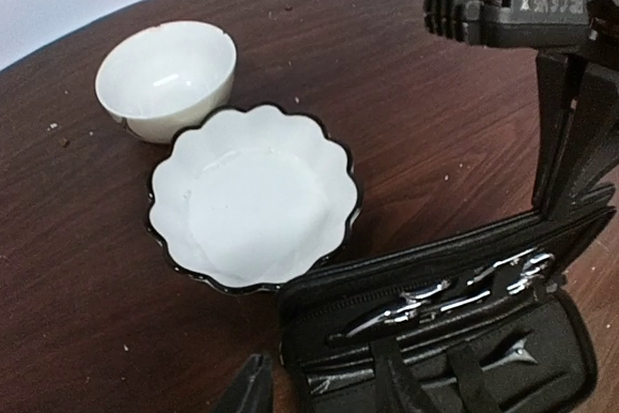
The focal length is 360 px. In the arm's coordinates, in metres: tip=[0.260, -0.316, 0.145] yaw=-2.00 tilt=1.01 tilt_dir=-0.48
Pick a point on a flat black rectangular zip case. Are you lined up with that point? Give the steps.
Flat black rectangular zip case: pixel (472, 389)
Going straight down, the gripper lands at: (307, 385)
Error right in the image ≈ 0.109 m
Error up in the image ≈ -0.010 m
Image right, in the arm's axes = (cos(yaw), sin(yaw)) = (cos(-2.00), sin(-2.00)) = (-0.416, -0.909)
Image up, in the arm's axes = (-sin(yaw), cos(yaw)) = (0.909, -0.416)
Move = error right · image right + error up · image up = 0.109 · (-0.416, -0.909) + (-0.010) · (0.909, -0.416) = (-0.054, -0.095) m
Target = tip + move = (0.260, -0.316) + (-0.054, -0.095) = (0.206, -0.411) m
Distance to move = √((-0.054)² + (-0.095)²) = 0.109 m
Lined up (within 0.02 m)? 0.109 ≥ 0.02, so no
